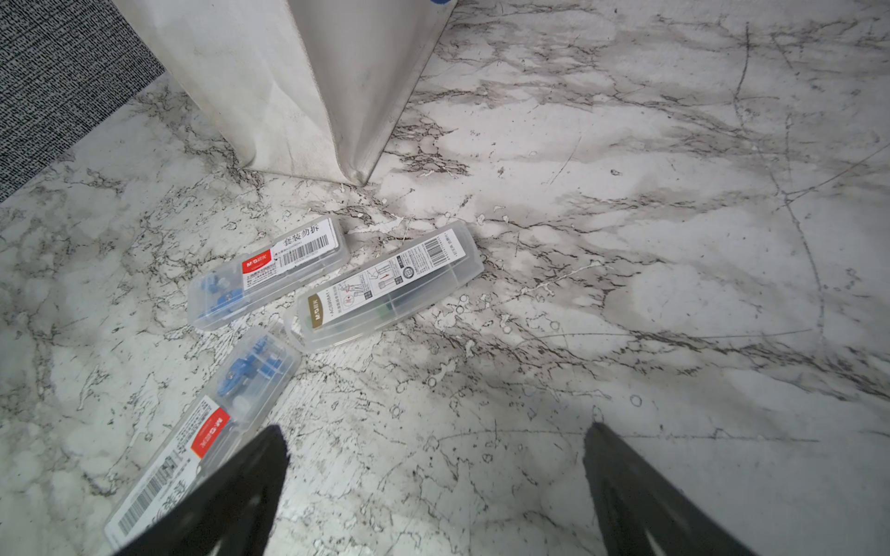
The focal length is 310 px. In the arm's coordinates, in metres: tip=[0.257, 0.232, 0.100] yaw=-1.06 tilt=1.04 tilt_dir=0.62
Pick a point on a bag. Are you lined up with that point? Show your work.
Bag: pixel (301, 76)
Spot straight below the gripper: (465, 462)
Error right in the image: about -0.099 m
Error up in the image: about 0.222 m
Image right, in the arm's axes = (cos(yaw), sin(yaw)) = (cos(-1.06), sin(-1.06)) = (0.489, -0.872)
Image up, in the arm's axes = (-sin(yaw), cos(yaw)) = (0.872, 0.489)
Move = error right * image right + error up * image up = -0.099 * (0.489, -0.872) + 0.222 * (0.872, 0.489) = (0.145, 0.195) m
Target = tip + move = (0.257, 0.232) + (0.145, 0.195) = (0.402, 0.427) m
Distance to move = sqrt(0.145^2 + 0.195^2) = 0.243 m
Lined up (within 0.02 m)? 0.243 >= 0.02, so no
